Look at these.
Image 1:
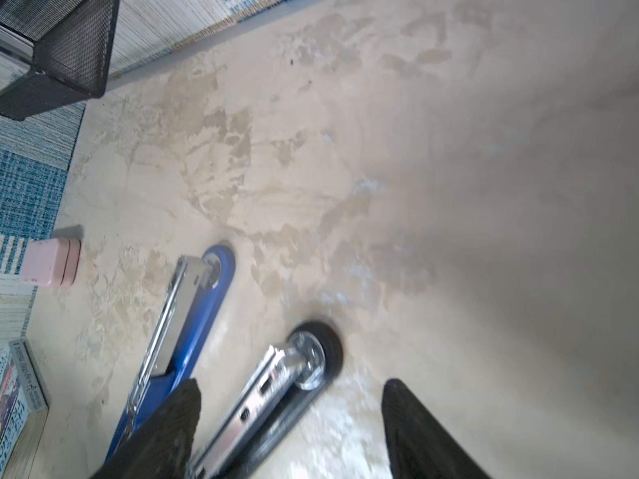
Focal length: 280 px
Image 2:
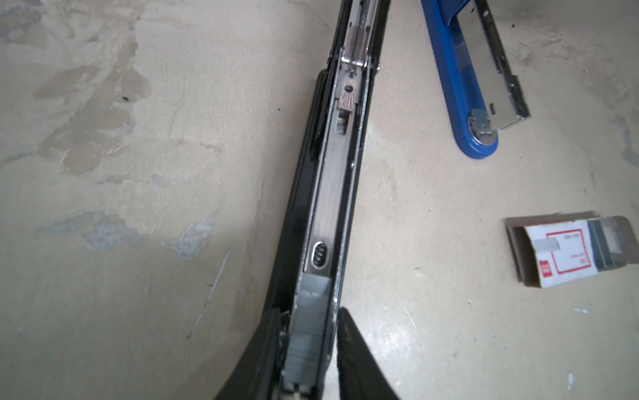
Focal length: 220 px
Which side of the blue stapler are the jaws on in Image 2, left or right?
Left
